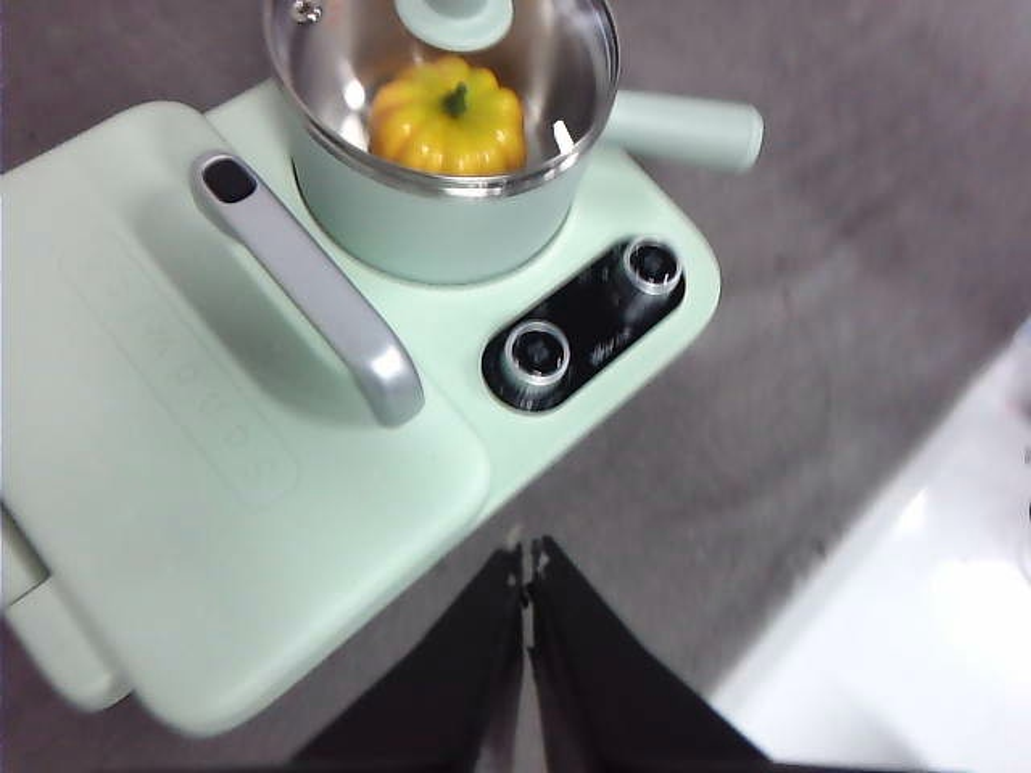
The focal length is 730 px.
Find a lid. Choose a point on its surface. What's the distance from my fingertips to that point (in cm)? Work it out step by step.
Where the fingertips would meet: pixel (533, 563), depth ≈ 12.3 cm
Lid: pixel (392, 87), depth ≈ 32.5 cm
Forward = object depth − fingertip depth = 32.5 − 12.3 = 20.2 cm
Right of the fingertips ≈ -6.1 cm
Down from the fingertips ≈ -16.3 cm
Distance = √(forward² + right² + down²) = √(20.2² + (-6.1)² + (-16.3)²) = 26.7 cm
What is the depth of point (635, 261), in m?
0.39
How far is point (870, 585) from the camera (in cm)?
42.7
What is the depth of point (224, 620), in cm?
28.5
